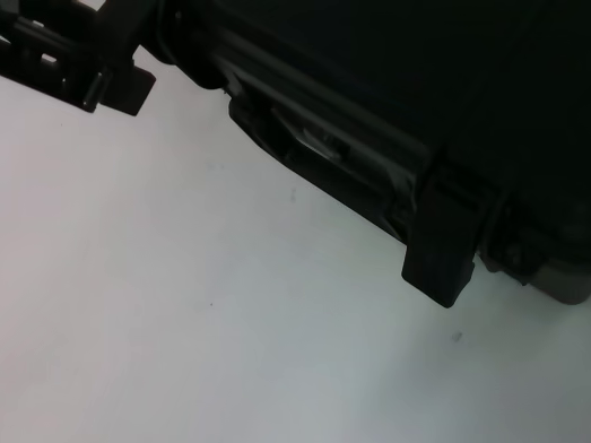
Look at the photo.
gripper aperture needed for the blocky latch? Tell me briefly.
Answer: The true width of the blocky latch is 2.4 centimetres.
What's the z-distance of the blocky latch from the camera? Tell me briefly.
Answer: The camera is separated from the blocky latch by 24.2 centimetres.
